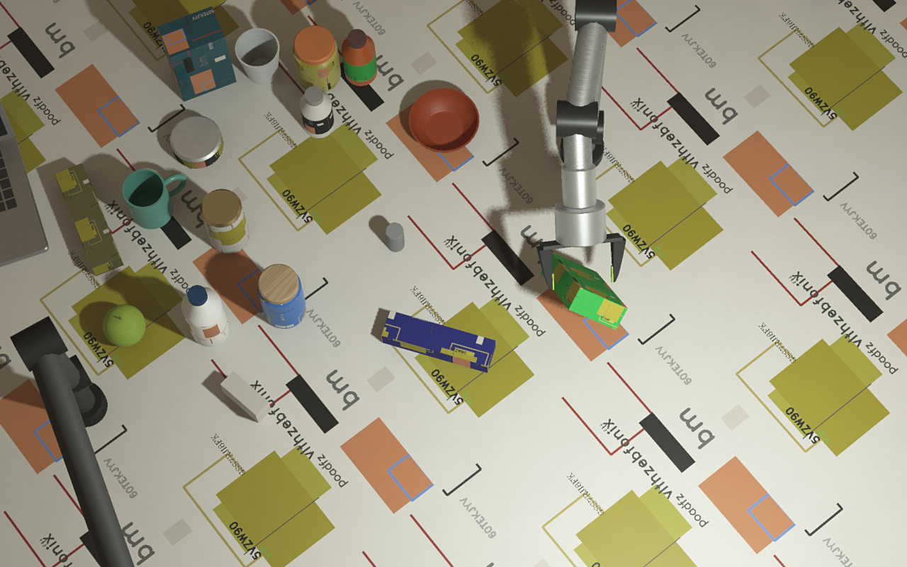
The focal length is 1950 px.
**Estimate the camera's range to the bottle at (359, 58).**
It's about 3.20 metres away.

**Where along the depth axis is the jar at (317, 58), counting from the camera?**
Maybe 3.17 metres.

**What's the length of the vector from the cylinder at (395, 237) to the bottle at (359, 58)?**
My estimate is 0.31 metres.

